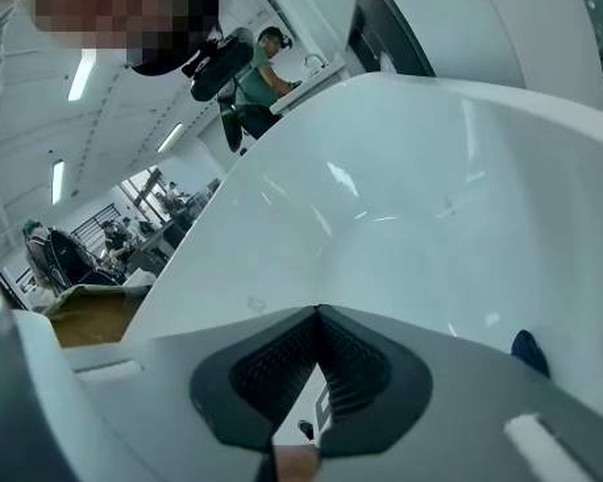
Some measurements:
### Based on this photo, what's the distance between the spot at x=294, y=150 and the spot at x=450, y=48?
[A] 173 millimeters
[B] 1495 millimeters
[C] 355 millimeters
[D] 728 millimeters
[D] 728 millimeters

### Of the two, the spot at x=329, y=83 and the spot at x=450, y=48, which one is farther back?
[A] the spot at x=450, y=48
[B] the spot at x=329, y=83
[B] the spot at x=329, y=83

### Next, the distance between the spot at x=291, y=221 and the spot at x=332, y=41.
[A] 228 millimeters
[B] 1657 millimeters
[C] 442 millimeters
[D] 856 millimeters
[B] 1657 millimeters

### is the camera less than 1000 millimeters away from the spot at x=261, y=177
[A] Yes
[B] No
[A] Yes

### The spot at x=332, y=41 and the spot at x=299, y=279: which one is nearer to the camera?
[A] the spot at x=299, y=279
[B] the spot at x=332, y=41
[A] the spot at x=299, y=279

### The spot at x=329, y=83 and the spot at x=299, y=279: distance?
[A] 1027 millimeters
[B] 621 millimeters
[A] 1027 millimeters

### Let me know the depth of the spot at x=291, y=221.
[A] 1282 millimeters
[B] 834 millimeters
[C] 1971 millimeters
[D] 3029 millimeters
[B] 834 millimeters

